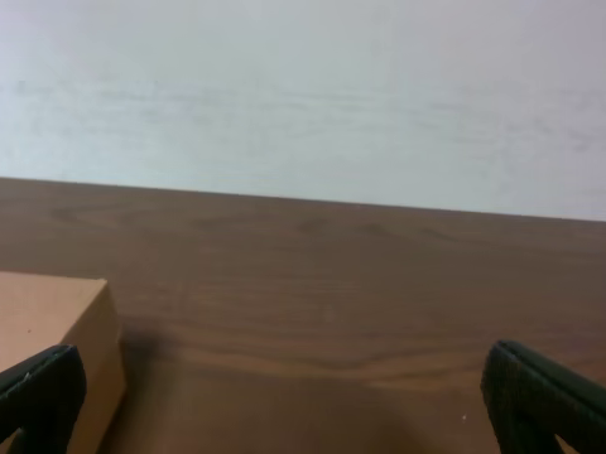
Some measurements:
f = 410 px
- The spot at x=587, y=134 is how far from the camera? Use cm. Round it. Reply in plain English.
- Along the camera's viewing axis, the spot at x=587, y=134 is 59 centimetres out.
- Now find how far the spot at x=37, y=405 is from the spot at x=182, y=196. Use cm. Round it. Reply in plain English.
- As the crow flies, the spot at x=182, y=196 to the spot at x=37, y=405 is 55 centimetres.
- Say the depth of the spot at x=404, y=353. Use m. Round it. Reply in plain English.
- Seen from the camera, the spot at x=404, y=353 lies at a depth of 0.36 metres.
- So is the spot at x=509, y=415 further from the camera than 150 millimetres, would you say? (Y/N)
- N.
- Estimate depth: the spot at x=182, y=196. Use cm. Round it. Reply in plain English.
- The spot at x=182, y=196 appears at a camera distance of 61 centimetres.
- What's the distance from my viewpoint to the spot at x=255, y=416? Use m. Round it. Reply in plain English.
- The range from the camera to the spot at x=255, y=416 is 0.29 metres.
